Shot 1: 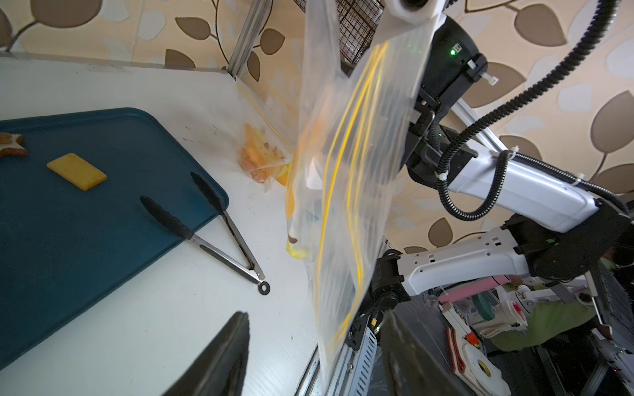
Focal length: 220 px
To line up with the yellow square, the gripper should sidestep left.
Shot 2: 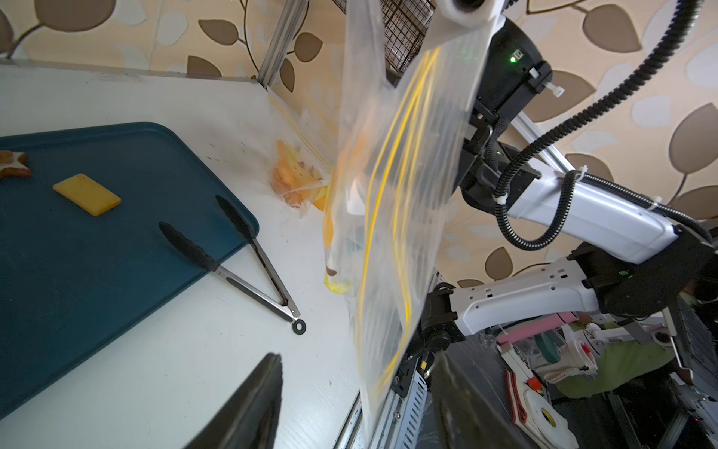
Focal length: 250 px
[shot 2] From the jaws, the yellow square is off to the left as seen in the photo.
